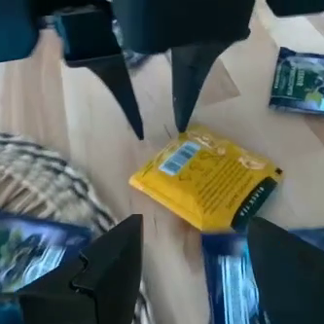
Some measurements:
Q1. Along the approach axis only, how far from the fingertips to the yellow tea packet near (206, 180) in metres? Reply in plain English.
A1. Still 0.076 m.

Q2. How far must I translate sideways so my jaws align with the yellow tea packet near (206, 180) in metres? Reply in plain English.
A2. 0.009 m right or so.

